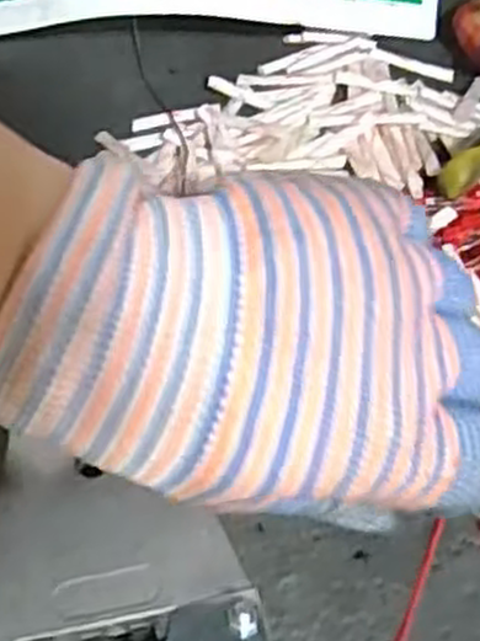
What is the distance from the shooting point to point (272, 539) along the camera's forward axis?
0.264 metres

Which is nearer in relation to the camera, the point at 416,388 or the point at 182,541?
the point at 416,388

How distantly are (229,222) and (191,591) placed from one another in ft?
0.295

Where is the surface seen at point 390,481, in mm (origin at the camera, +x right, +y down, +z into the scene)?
(31, 33, 202)

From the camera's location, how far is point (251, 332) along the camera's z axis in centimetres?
19.8

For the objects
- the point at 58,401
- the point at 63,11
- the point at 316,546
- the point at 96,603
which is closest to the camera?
the point at 58,401

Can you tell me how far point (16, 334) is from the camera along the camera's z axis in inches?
7.55

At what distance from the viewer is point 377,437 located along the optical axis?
19.7cm

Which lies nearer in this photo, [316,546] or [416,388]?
[416,388]

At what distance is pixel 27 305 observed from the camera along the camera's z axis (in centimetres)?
19.0

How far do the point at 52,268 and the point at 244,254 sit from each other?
0.042 meters

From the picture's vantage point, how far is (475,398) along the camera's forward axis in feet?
0.732

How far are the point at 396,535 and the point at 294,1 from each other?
185 mm

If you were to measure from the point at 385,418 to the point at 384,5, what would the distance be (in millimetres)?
202

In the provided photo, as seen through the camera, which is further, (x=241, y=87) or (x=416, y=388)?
(x=241, y=87)

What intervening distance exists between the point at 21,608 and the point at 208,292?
0.092 metres

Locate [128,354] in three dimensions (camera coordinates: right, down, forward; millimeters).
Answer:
(-23, 7, 195)

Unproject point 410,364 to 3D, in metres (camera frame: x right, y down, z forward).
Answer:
(0.036, 0.009, 0.204)

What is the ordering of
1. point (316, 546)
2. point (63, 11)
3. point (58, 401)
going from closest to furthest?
point (58, 401)
point (316, 546)
point (63, 11)

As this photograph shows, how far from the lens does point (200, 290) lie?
201mm

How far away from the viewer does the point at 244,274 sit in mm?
203

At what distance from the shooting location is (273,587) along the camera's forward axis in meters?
0.258

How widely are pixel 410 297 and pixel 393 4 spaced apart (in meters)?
0.179
